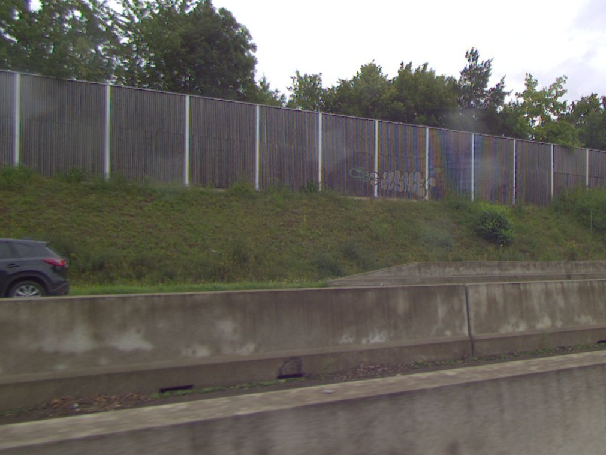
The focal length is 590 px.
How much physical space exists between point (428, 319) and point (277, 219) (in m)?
24.8

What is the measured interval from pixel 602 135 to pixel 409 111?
2021 cm

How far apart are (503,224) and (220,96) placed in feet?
60.3

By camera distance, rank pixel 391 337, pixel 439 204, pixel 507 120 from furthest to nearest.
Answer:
1. pixel 507 120
2. pixel 439 204
3. pixel 391 337

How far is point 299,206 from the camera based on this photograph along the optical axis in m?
33.3

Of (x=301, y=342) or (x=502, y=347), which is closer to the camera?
(x=301, y=342)

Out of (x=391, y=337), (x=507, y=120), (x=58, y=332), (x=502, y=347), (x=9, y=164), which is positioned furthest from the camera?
(x=507, y=120)

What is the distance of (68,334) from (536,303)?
5.70 meters

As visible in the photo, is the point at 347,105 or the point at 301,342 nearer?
the point at 301,342

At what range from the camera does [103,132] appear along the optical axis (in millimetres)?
31741

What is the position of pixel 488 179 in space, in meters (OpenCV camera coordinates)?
(13.56, -3.42, 41.96)

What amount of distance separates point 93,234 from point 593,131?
4367 centimetres

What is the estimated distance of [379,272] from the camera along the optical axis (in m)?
24.7

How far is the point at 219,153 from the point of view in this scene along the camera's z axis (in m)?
34.1

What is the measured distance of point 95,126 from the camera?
104 feet

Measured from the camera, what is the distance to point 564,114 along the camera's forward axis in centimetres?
5324

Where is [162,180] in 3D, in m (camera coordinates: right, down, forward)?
(-7.10, -2.31, 31.33)

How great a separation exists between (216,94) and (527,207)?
75.4 ft

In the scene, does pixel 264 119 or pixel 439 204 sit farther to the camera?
pixel 439 204

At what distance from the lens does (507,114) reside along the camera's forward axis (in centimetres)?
4933

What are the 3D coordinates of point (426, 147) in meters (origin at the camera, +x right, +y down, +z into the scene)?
(8.49, -5.22, 39.78)

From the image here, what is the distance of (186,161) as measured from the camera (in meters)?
33.4

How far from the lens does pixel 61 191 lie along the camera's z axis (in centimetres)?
2896
